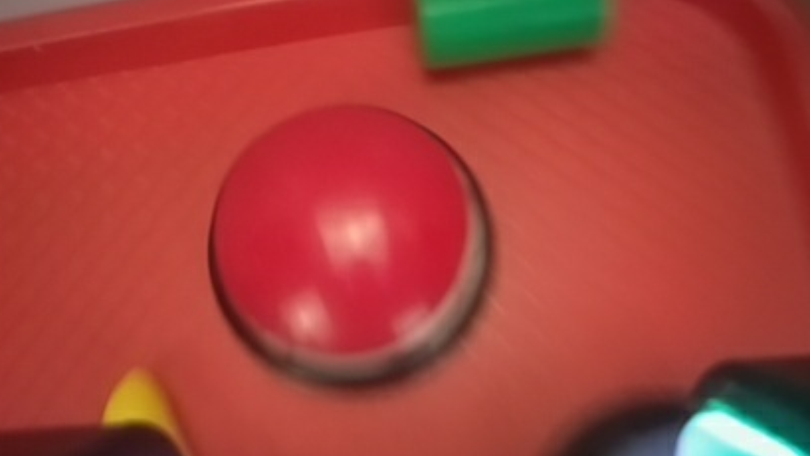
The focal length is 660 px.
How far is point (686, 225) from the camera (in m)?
0.22
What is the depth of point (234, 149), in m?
0.21
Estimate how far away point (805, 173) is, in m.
0.22
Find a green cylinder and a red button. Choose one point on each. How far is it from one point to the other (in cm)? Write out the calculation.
Green cylinder: pixel (509, 12), depth: about 20.3 cm
Red button: pixel (347, 236), depth: about 17.4 cm
Gap across the image: about 8.3 cm
Depth gap = 20.3 - 17.4 = 2.9 cm
Distance = sqrt(gap across the image^2 + depth gap^2) = sqrt(8.3^2 + 2.9^2) = 8.8 cm
